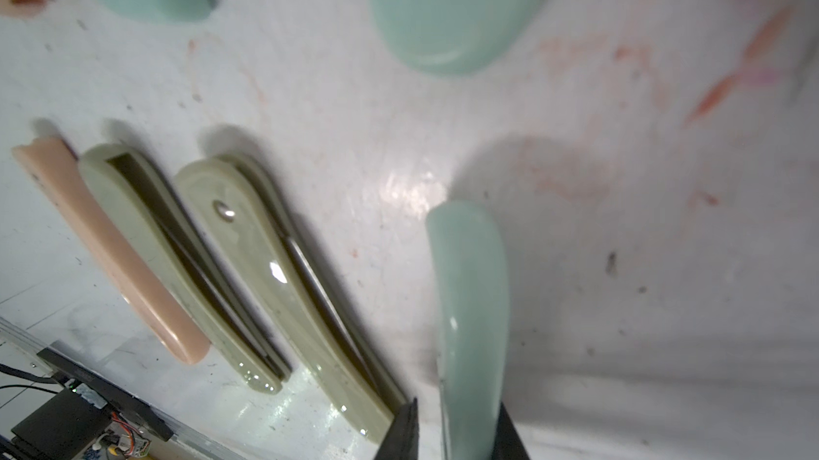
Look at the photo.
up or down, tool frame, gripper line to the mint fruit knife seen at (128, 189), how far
Measured in the wrist cam image, the mint fruit knife seen at (128, 189)'s vertical distance from the end effector's aim line is 5.9 centimetres up.
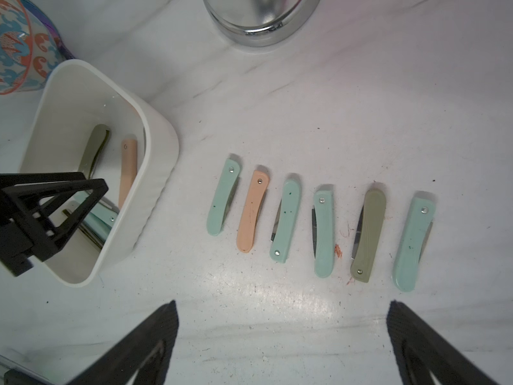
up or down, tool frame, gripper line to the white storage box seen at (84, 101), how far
Measured in the wrist cam image, the white storage box seen at (84, 101)'s vertical distance from the end effector's aim line is 6.1 centimetres up.
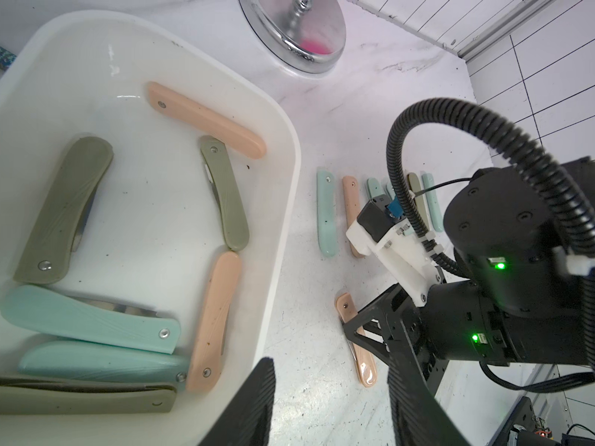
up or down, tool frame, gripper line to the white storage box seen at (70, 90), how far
Measured in the wrist cam image, the white storage box seen at (70, 90)'s vertical distance from the end effector's aim line is 8.7 centimetres up.
